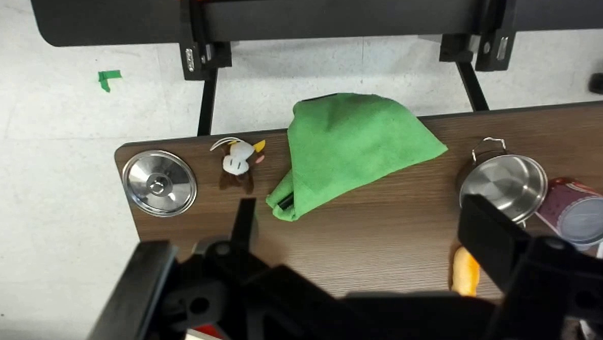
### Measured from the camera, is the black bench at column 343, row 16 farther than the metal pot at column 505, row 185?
No.

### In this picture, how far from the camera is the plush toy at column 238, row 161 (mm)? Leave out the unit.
452

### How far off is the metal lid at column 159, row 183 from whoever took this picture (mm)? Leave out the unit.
496

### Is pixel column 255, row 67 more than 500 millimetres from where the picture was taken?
Yes.

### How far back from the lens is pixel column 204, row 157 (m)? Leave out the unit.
0.482

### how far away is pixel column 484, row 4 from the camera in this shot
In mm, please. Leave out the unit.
324

